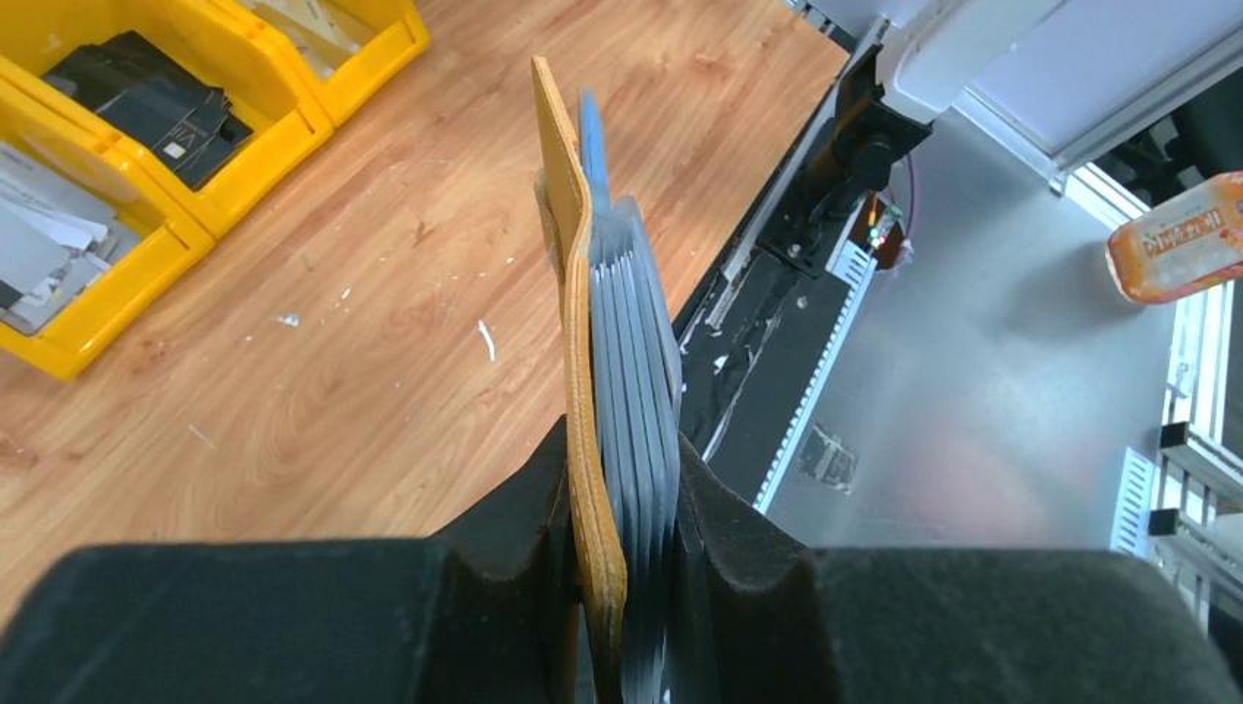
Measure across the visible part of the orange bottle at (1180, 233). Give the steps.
Physical size: about 10.4 cm
Opposite edges: (1168, 200), (1201, 289)
Size in pixels = sqrt((1201 - 1168)^2 + (289 - 200)^2) = 95 px
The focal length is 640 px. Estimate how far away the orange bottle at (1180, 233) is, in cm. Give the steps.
Depth = focal length * physical size / size in pixels = 640 * 10.4 / 95 = 70.1 cm
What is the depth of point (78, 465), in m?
0.375
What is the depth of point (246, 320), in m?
0.431
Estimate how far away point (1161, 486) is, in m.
0.660
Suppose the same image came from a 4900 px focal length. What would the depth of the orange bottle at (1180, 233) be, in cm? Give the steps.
Depth = focal length * physical size / size in pixels = 4900 * 10.4 / 95 = 536.4 cm
